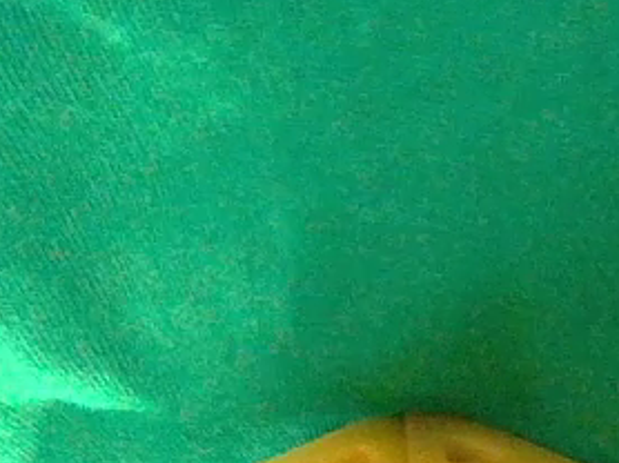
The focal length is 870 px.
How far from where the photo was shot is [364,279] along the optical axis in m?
0.088

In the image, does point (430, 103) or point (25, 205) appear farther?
point (25, 205)

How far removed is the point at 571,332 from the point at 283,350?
0.098 ft

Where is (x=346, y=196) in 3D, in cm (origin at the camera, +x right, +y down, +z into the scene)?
(0.4, -0.3, 8.6)

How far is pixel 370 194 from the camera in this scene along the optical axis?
3.35 inches

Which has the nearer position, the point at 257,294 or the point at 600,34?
the point at 600,34

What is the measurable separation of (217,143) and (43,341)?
3.1 cm

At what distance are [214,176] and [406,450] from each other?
3.4cm

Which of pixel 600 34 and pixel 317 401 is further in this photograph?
pixel 317 401

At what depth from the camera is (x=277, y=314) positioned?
0.093 m

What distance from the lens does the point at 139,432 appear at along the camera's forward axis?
0.108 m

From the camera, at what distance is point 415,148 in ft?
0.268

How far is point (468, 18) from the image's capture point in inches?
2.98

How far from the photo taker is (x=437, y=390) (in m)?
0.089

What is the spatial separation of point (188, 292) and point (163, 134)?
17 millimetres

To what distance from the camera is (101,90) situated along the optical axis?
94mm

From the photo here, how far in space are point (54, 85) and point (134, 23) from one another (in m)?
0.014

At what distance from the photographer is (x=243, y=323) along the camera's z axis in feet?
0.311

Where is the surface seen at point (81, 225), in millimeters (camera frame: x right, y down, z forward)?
(-25, -1, 101)

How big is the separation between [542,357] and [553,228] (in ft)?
0.043

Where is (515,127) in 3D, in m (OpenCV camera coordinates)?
(0.019, -0.009, 0.077)
